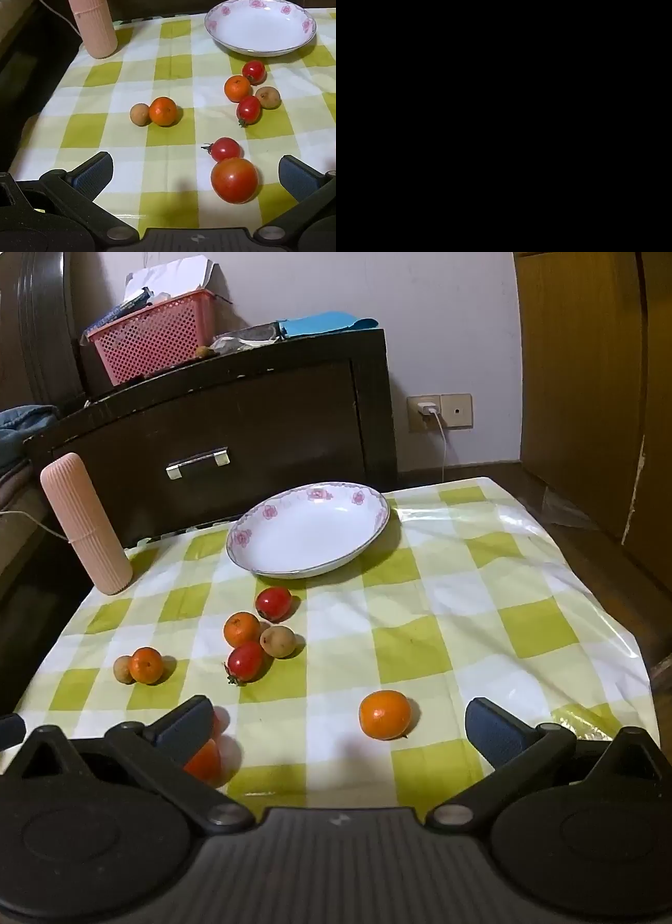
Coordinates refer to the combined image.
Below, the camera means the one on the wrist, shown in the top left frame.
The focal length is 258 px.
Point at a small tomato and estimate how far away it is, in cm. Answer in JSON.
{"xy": [225, 148], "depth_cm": 25.2}
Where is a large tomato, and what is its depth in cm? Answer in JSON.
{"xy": [233, 179], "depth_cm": 20.9}
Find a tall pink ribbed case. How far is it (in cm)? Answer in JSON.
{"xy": [88, 1], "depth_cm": 34.8}
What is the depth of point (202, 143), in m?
0.285
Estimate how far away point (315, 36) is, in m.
0.415
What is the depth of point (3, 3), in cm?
32.1
